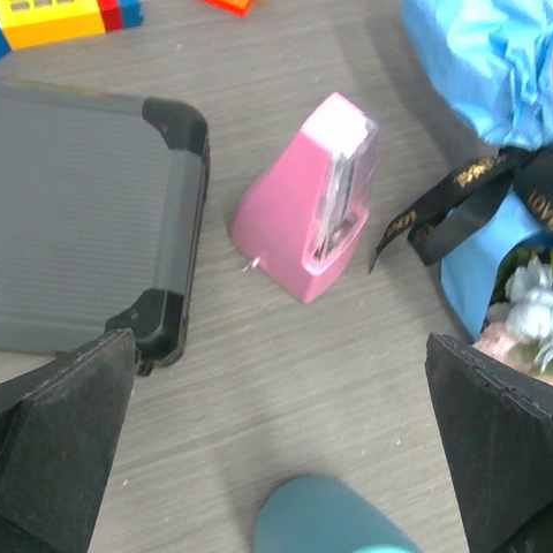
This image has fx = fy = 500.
Question: Seen in this image, does the gripper lie left or right of the pink metronome at pixel <303, 210>?
Answer: left

Question: Keeping the blue paper wrap at pixel <486, 40> where it is, which way must the pink metronome at pixel <303, 210> be moved to reach it, right or left?
Answer: right

Question: Assuming the pink metronome at pixel <303, 210> stays put, should the blue paper wrap at pixel <486, 40> be carried down or up in the picture to reach it?
Answer: down

Question: Suppose the gripper extends 300 mm forward. Do the fingertips end up beyond the point level with the pink metronome at pixel <303, 210>? Yes or no?
Answer: yes

